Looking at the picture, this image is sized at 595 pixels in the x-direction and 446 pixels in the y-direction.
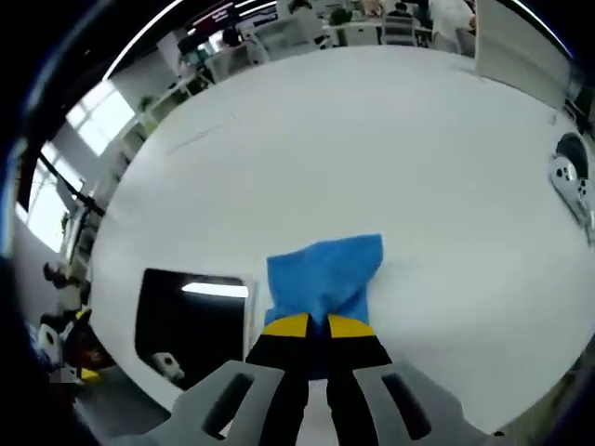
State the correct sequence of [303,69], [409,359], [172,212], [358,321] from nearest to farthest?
[358,321], [409,359], [172,212], [303,69]

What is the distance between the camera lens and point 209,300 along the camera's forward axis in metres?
0.188

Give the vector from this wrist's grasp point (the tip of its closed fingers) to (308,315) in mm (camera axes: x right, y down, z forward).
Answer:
(-11, -5, -24)

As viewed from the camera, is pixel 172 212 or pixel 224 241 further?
pixel 172 212

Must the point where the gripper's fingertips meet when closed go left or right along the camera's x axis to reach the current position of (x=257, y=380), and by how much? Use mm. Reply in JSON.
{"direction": "left", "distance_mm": 29}

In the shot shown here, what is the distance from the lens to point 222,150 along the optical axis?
0.334m

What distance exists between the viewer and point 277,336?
8.1 centimetres

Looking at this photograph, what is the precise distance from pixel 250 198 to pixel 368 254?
0.600 ft

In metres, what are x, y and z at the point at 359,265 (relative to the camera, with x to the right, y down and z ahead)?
(0.031, 0.023, 0.113)

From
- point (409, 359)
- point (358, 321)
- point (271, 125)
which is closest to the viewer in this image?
point (358, 321)

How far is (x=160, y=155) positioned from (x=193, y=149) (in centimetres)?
22.4

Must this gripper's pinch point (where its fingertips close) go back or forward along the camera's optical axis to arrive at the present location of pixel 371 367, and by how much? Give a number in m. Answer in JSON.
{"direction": "back", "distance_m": 0.069}

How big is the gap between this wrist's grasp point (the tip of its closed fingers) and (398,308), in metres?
0.070

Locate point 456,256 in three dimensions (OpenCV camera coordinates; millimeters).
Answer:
(144, 29, 149)

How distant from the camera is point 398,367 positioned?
5.5cm

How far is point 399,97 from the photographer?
290 mm

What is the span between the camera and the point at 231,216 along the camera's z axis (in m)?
0.241

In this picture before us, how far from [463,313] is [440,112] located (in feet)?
1.062

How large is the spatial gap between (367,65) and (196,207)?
58.2cm

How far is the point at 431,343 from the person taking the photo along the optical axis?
12.2 cm

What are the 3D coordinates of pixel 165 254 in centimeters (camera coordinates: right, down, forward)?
(-22.8, 4.3, 24.8)

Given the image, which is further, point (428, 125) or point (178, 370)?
point (428, 125)

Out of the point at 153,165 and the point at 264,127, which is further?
the point at 153,165

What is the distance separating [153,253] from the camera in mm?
259

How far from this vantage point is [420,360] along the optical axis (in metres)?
0.117

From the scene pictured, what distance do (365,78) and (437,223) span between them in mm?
401

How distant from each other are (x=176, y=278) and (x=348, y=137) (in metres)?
0.312
